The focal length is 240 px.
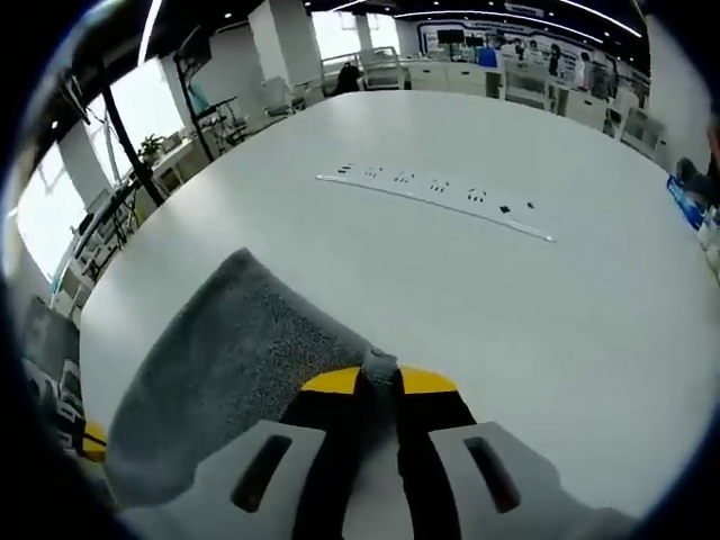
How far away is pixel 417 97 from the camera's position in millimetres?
563

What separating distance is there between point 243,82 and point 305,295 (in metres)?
4.903

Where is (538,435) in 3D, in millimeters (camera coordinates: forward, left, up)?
(84, -95, -99)

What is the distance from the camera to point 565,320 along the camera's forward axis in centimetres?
12.5

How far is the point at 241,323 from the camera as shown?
0.458 feet

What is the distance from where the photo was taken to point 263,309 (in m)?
0.145

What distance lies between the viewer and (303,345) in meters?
0.129

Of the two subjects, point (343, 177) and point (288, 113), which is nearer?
point (343, 177)

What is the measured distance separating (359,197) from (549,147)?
0.343 metres

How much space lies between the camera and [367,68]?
77.52 inches

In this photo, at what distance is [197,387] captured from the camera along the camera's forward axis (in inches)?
4.45

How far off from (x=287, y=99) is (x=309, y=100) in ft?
0.984

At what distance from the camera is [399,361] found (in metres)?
0.134

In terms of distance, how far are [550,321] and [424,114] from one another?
0.471 m

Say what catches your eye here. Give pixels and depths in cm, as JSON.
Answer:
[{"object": "table", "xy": [540, 326], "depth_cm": 12.7}]

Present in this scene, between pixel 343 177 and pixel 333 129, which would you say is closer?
pixel 343 177

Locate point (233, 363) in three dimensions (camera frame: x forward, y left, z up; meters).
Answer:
(0.123, 0.088, -0.064)

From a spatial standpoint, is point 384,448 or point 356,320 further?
point 356,320
